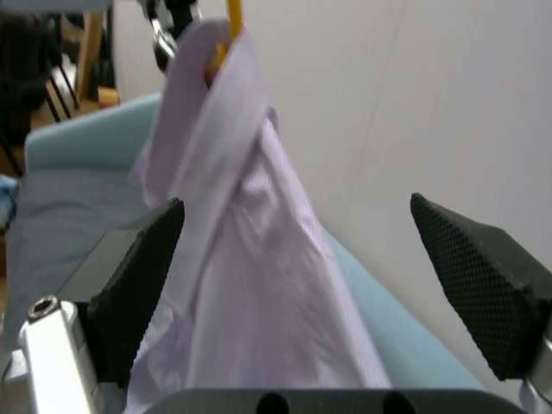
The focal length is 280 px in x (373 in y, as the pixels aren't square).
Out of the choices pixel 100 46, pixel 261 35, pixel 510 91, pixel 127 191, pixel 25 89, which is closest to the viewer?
pixel 510 91

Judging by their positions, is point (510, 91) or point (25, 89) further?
point (25, 89)

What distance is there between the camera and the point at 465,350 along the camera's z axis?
1.794 ft

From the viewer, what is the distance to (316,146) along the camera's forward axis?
2.690 feet

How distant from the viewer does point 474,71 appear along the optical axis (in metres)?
0.500

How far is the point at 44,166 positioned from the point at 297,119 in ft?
4.347

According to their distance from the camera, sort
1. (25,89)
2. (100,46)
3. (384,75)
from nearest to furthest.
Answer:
(384,75)
(25,89)
(100,46)

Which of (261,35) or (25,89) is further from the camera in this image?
(25,89)

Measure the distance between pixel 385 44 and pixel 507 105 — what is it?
261mm

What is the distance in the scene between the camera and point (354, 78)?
698mm

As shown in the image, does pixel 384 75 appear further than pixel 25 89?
No

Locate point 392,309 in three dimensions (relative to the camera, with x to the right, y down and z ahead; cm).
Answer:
(27.9, 17.5, 64.5)

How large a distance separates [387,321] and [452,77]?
1.315ft

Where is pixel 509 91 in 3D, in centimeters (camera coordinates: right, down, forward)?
(40.0, -14.8, 46.5)

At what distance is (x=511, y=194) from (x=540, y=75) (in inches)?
5.70

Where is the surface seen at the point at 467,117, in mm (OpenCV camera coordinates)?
(364, -128, 514)

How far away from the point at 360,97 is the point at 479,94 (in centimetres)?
25.5

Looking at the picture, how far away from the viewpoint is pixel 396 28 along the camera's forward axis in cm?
60.3

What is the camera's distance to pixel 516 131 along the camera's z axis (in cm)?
46.2

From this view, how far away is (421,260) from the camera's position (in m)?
0.607

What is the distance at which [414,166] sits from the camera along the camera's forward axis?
1.972 ft

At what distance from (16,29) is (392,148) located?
7.521 feet

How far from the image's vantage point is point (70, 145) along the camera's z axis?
4.653 feet
